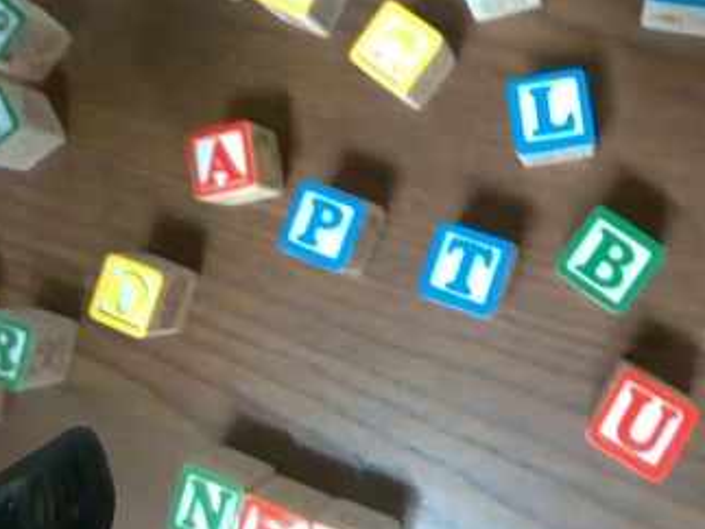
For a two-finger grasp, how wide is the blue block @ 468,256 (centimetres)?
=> 3.1 cm, roughly.
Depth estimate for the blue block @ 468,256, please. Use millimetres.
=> About 274 mm.
